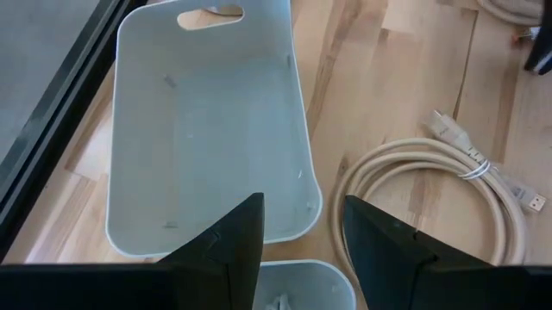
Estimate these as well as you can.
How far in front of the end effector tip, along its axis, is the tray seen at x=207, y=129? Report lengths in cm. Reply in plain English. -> In the gripper's forward direction, the gap from the tips to the tray seen at x=207, y=129 measures 17.4 cm.
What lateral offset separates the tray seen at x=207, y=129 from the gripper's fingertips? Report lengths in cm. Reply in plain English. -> Seen from the wrist camera, the tray seen at x=207, y=129 is offset from the fingertips by 8.1 cm to the left.
